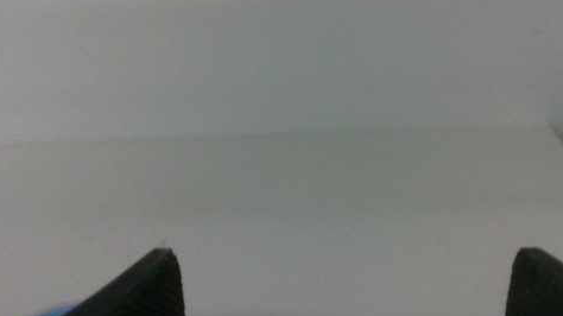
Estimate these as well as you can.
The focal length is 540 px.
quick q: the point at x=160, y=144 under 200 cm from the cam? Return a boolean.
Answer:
true
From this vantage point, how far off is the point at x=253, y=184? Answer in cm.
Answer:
55.3
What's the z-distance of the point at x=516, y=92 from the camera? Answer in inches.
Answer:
23.6
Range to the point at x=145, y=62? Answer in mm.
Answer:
642
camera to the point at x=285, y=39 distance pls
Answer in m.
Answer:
0.607
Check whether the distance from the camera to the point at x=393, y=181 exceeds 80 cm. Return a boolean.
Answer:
false
